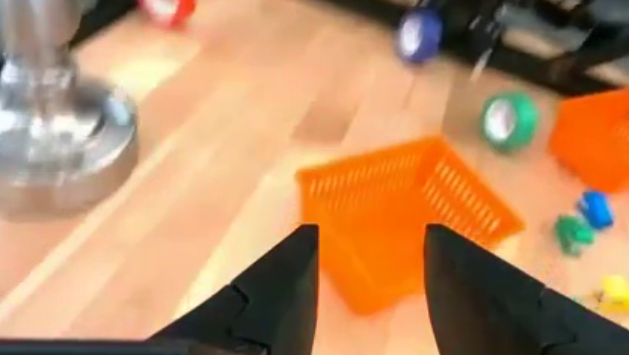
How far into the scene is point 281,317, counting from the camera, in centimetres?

Point 281,317 sits about 6.5 centimetres away.

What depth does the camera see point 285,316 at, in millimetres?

Approximately 67 millimetres.

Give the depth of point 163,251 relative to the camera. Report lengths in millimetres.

Depth: 355 millimetres.

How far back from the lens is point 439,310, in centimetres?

Looks like 9.3 centimetres.

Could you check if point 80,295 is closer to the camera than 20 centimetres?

No

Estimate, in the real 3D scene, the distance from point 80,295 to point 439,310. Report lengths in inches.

About 11.3 inches.

